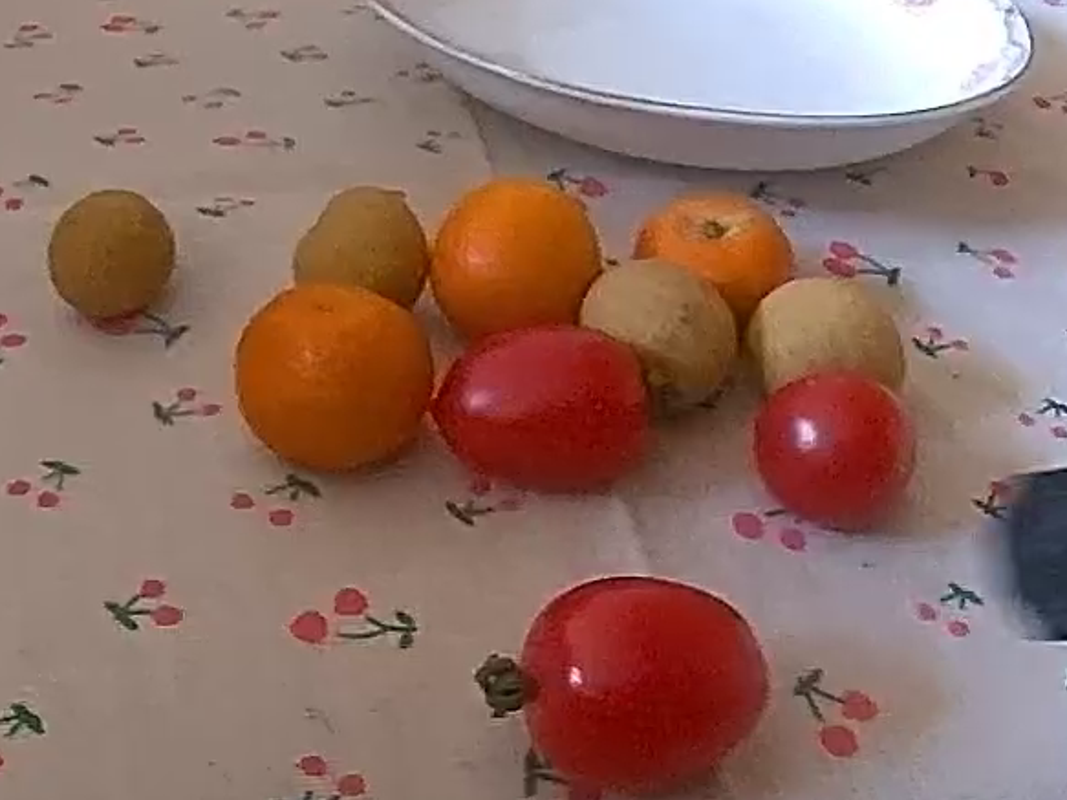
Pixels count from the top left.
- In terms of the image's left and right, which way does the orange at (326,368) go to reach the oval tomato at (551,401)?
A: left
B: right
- B: right
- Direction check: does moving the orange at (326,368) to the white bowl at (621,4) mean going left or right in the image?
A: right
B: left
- A: right
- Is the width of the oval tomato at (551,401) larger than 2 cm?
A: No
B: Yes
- B: Yes
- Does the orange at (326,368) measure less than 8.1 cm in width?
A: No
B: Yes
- B: Yes
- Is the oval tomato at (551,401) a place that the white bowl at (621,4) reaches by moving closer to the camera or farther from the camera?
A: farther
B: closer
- B: closer
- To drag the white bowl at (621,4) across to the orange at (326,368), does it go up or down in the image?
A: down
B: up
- A: down
